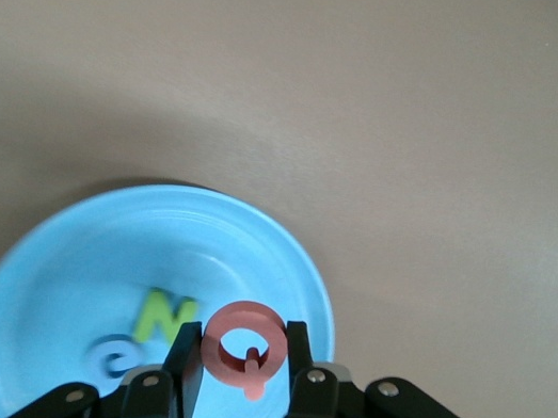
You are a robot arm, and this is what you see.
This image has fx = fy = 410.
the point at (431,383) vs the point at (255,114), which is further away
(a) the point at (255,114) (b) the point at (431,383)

b

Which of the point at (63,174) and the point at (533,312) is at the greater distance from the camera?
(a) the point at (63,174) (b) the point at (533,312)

b

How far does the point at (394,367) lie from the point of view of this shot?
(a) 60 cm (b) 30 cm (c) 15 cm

b

